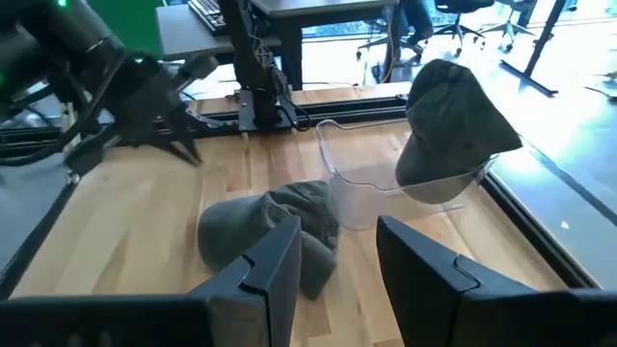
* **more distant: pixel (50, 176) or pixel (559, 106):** Pixel (559, 106).
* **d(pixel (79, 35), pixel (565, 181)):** 232.0 centimetres.
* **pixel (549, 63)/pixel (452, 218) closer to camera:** Pixel (452, 218).
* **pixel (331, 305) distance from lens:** 39.8 centimetres.
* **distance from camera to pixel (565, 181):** 184.2 centimetres.
